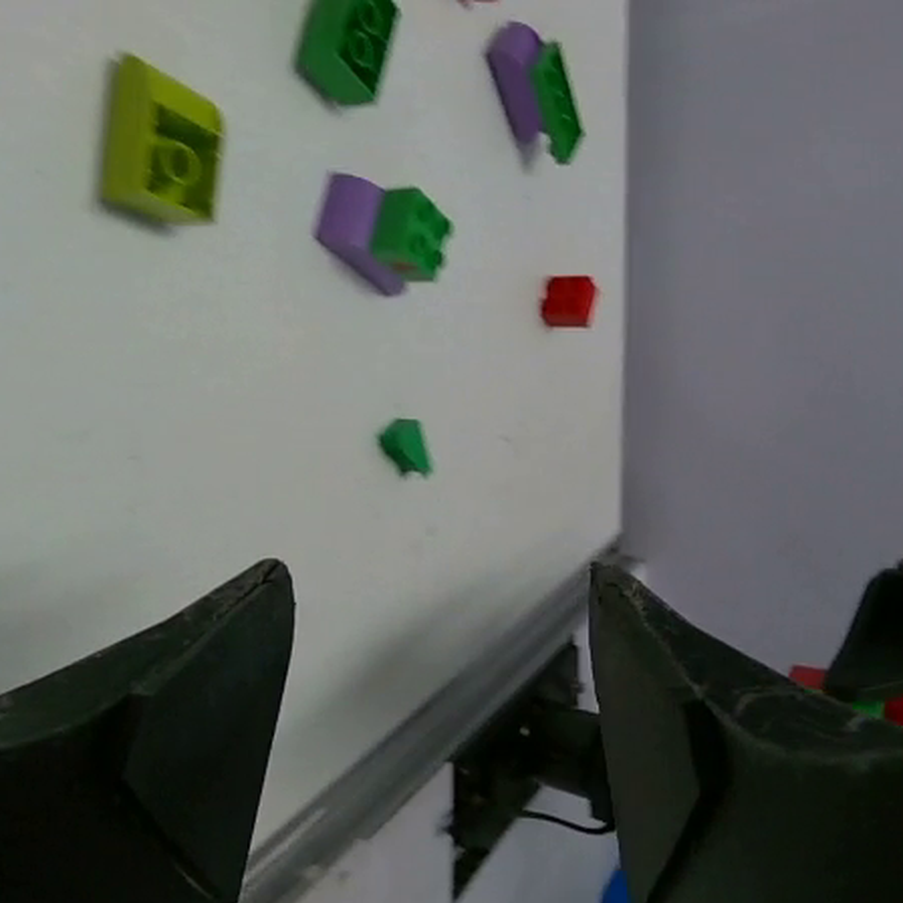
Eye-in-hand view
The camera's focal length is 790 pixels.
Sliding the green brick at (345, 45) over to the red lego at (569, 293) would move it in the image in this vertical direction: down.
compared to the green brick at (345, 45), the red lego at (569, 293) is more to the right in this shot.
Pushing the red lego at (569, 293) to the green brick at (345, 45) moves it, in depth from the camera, closer
